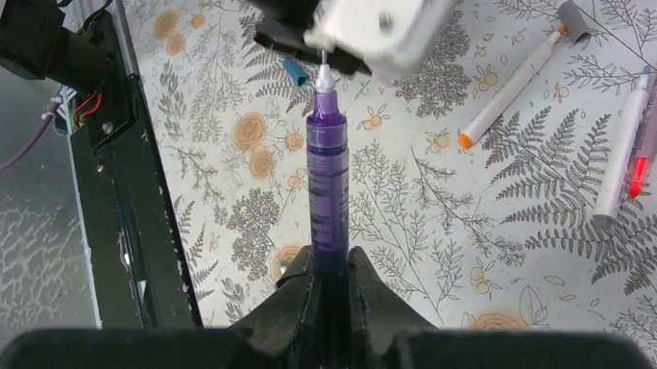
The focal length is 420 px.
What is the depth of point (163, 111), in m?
0.47
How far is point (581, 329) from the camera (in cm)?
26.3
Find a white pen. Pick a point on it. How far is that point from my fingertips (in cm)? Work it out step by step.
Where the fingertips would meet: pixel (335, 255), depth ≈ 14.9 cm
White pen: pixel (607, 205), depth ≈ 26.1 cm
Ahead = object depth − fingertip depth = 26.1 − 14.9 = 11.2 cm
Right of the fingertips ≈ 17.1 cm
Down from the fingertips ≈ -1.8 cm
Total distance = √(ahead² + right² + down²) = √(11.2² + 17.1² + (-1.8)²) = 20.5 cm
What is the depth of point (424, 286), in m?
0.31
